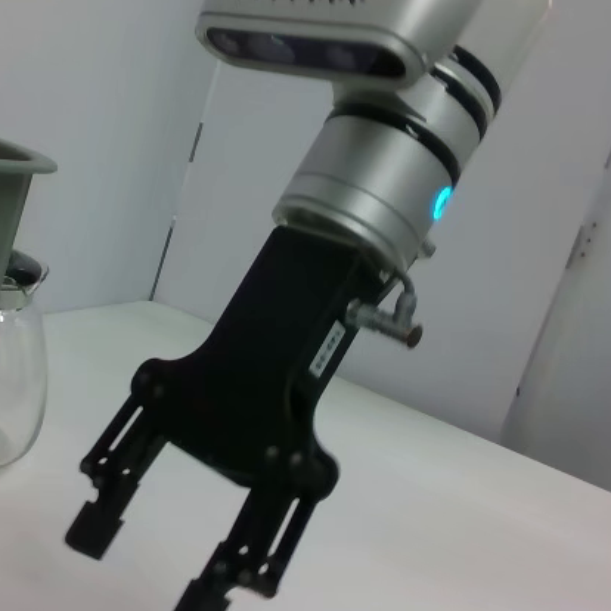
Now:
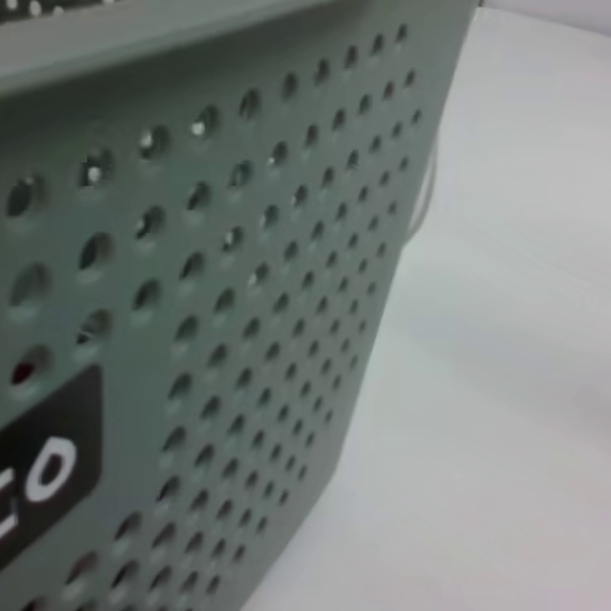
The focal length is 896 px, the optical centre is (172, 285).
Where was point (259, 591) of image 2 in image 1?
out of view
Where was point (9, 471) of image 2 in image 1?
out of view
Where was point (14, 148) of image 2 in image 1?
out of view
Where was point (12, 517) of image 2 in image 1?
out of view
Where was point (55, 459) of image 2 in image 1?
out of view
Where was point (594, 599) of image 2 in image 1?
out of view
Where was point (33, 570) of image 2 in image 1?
out of view
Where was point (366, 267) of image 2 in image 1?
out of view
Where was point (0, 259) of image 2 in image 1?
out of view
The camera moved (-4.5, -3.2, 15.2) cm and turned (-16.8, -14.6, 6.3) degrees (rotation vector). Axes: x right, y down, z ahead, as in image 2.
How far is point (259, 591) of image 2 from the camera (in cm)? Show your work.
In image 1: out of view, so can't triangulate
Depth ≈ 22.8 cm
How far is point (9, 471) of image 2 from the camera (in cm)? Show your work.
In image 1: out of view, so can't triangulate
Depth ≈ 10.3 cm
